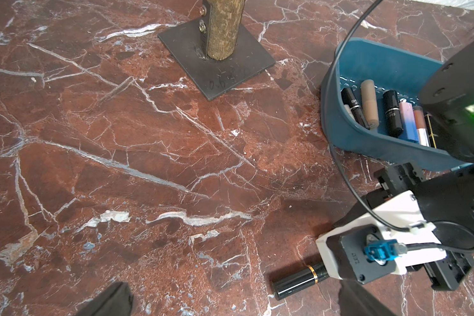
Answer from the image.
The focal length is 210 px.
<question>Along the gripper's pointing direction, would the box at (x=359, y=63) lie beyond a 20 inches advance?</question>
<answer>nope</answer>
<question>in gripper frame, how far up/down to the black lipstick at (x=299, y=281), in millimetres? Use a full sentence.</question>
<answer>In the gripper's frame, the vertical correction needed to align with the black lipstick at (x=299, y=281) is 121 millimetres down.</answer>
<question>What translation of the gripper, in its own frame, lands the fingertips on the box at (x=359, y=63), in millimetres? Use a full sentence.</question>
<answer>Measured from the fingertips in the end effector's frame, the box at (x=359, y=63) lies 210 millimetres right, 76 millimetres up and 330 millimetres forward.</answer>
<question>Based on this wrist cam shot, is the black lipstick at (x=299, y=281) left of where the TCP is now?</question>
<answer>nope</answer>
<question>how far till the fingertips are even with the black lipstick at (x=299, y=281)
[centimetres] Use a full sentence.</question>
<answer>Ignoring sideways offset, the black lipstick at (x=299, y=281) is ahead of the fingertips along the approach axis by 10 centimetres.</answer>
